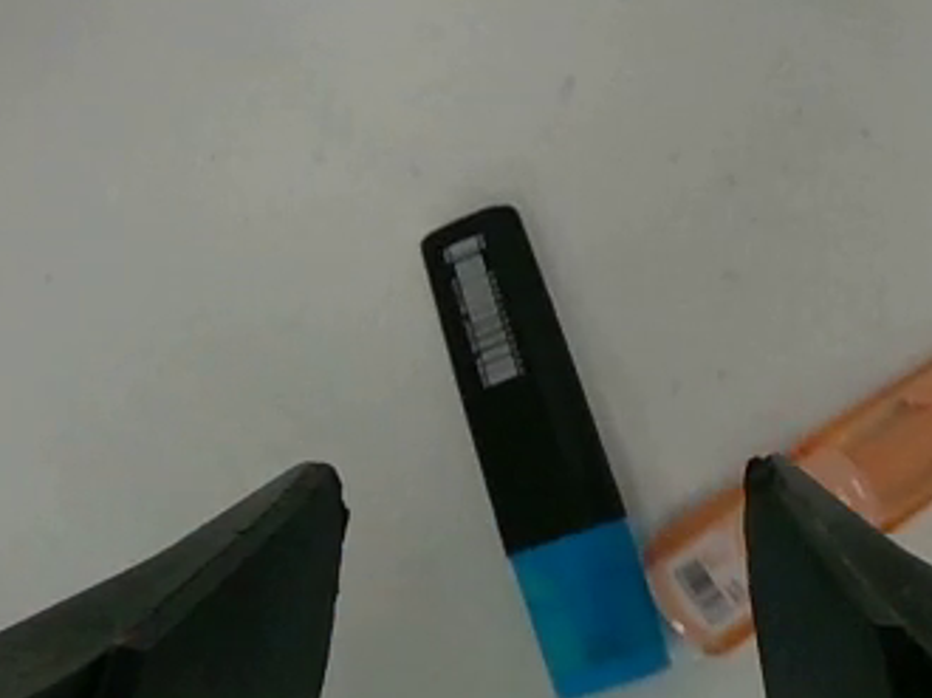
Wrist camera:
For the part of the orange case at <871, 473> to be deleted by the crop, which half of the frame should be trimmed off, right or left?
A) right
B) left
Answer: A
Suppose you trimmed away the left half of the picture. Would most of the orange case at <871, 473> remain?
A) no
B) yes
Answer: B
